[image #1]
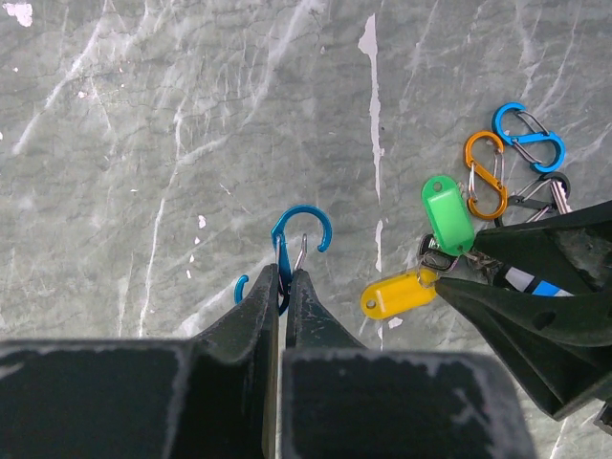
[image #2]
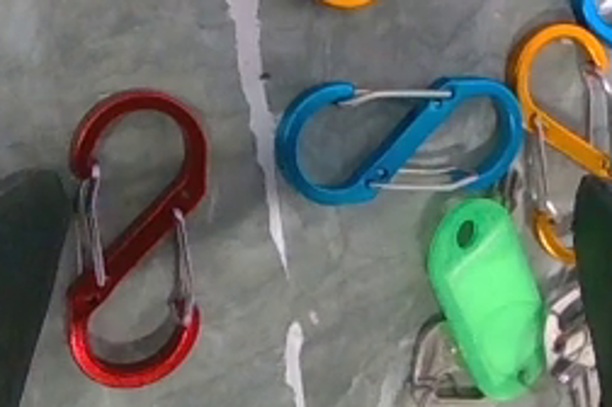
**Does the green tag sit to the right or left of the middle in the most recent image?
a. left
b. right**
b

